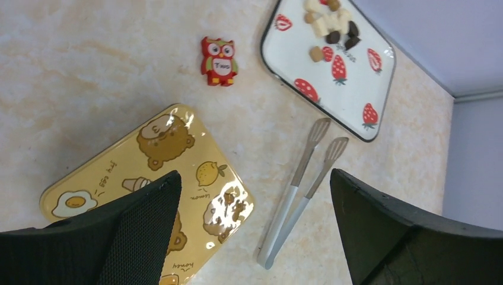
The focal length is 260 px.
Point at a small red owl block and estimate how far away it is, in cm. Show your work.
Position in the image: (219, 65)
Opposite edges: (219, 38), (219, 84)
Apparent span = 84 − 38 = 46 px
Actual span ≈ 7.1 cm
Distance = focal length × actual span ÷ apparent span = 260 × 7.1 ÷ 46 = 40.1 cm
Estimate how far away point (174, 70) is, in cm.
36.9
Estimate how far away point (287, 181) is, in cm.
47.3
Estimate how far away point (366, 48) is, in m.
0.601
